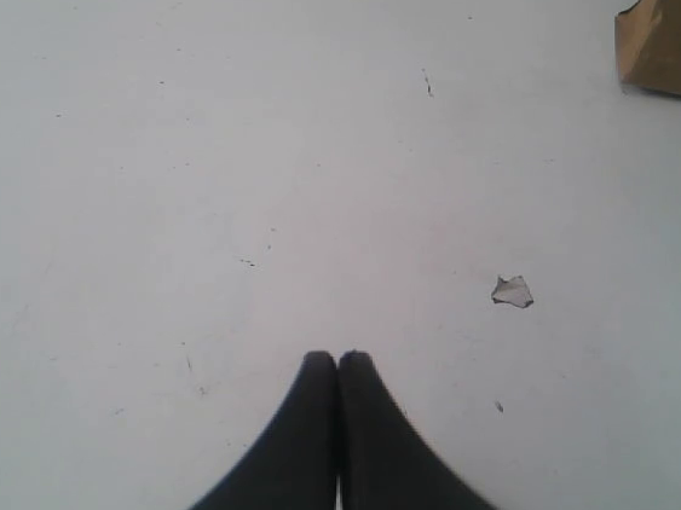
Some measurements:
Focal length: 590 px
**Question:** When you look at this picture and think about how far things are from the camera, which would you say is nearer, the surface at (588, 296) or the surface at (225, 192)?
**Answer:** the surface at (588, 296)

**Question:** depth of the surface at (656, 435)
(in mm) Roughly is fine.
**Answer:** 258 mm

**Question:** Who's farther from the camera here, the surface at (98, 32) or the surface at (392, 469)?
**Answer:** the surface at (98, 32)

